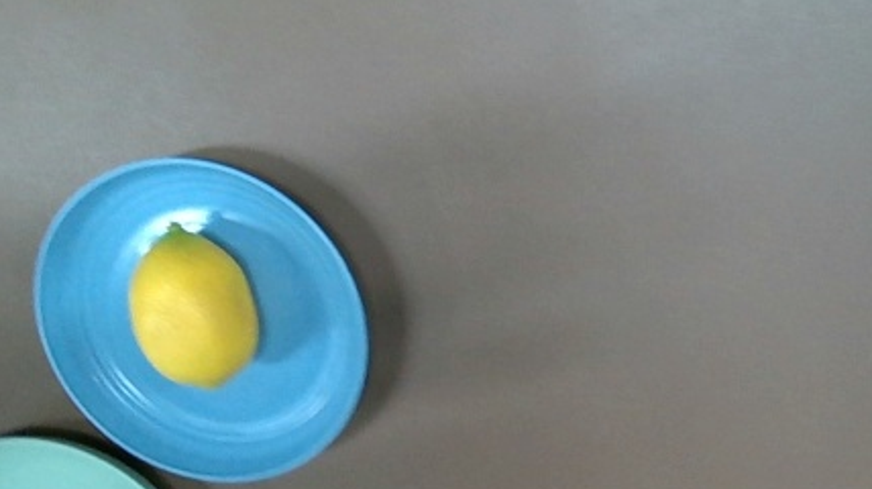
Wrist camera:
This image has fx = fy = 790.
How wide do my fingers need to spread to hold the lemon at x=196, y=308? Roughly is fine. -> 8 cm
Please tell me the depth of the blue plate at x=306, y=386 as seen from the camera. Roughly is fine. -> 47 cm
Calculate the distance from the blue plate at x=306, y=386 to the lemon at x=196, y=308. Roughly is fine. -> 9 cm
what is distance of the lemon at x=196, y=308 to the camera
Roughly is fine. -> 41 cm
